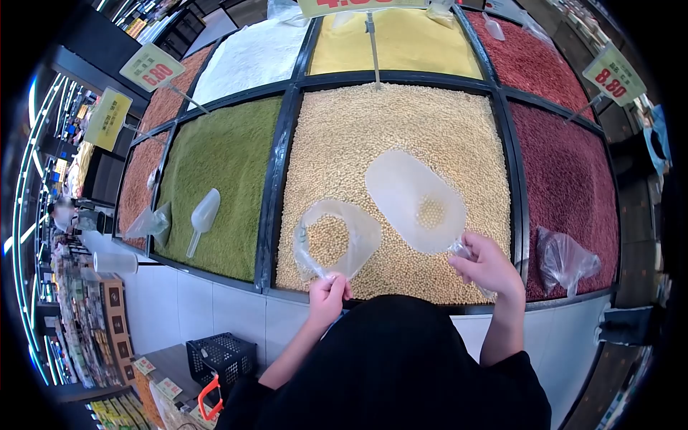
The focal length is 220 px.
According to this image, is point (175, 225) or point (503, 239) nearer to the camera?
point (503, 239)

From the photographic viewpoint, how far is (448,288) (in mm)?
552

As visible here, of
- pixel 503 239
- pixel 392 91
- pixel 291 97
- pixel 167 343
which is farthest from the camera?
pixel 167 343

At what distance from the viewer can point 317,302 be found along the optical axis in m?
0.394

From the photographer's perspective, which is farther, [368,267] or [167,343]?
[167,343]

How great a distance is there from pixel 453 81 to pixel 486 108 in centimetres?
15.7

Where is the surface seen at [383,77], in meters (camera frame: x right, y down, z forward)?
(0.145, -0.523, 0.654)

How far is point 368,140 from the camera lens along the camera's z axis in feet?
1.962

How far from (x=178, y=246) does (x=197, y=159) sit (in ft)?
1.275

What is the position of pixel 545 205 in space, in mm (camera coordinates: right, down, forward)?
(700, -62, 514)

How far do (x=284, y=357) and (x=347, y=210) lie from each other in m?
0.356

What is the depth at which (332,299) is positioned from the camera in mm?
386

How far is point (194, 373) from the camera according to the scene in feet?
3.485

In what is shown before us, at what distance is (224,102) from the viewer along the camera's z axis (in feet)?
2.545

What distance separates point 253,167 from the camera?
71.9cm

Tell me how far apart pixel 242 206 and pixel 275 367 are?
536 mm

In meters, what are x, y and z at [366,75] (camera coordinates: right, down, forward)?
(0.085, -0.537, 0.666)

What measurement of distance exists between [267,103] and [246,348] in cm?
155.0

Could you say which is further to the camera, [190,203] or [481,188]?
[190,203]

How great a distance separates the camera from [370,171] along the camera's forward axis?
1.281 feet

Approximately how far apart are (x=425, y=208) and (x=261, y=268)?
51.2cm

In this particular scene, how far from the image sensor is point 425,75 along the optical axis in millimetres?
637

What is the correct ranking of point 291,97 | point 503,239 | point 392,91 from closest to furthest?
point 503,239, point 392,91, point 291,97
